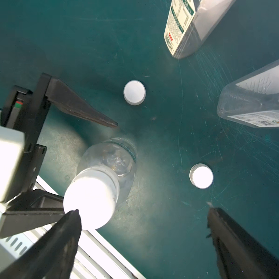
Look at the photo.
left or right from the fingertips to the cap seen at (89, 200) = left
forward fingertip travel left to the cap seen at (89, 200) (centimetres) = 1.4
